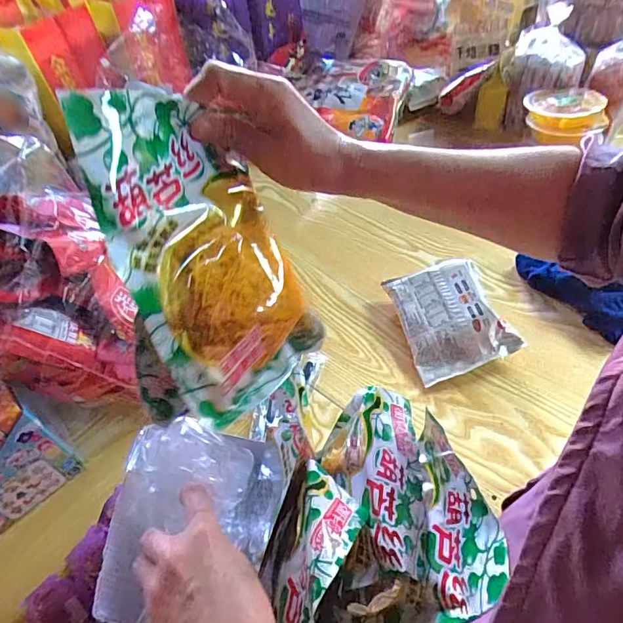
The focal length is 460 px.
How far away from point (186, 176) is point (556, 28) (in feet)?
2.98

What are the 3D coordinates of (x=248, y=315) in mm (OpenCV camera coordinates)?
(-43, 3, 316)

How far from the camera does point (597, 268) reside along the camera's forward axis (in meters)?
0.36

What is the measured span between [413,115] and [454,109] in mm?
94

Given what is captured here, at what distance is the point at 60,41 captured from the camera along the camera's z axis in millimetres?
831

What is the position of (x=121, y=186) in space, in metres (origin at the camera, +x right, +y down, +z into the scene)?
(-0.110, -0.073, 0.269)

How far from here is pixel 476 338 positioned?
0.62 metres

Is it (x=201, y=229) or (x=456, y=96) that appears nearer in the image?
(x=201, y=229)

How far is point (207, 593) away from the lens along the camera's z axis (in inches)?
11.78

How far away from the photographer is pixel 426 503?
394mm

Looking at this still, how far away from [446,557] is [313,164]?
1.055 ft

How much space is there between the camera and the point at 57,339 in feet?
1.57

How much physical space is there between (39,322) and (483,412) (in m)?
0.53

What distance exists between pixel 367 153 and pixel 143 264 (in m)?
0.18

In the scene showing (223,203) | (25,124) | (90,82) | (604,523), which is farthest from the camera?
(90,82)

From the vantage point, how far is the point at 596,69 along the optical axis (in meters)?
0.89

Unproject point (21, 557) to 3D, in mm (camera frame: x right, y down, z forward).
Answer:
(-346, 293, 550)

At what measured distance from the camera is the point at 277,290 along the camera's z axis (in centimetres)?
33.5

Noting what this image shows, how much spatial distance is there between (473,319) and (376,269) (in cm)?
21.4

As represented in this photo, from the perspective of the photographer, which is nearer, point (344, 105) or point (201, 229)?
point (201, 229)

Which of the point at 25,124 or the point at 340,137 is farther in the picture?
the point at 25,124

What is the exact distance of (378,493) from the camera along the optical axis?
0.36 m

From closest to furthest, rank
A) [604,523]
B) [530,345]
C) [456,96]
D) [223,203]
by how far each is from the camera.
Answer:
[604,523] < [223,203] < [530,345] < [456,96]
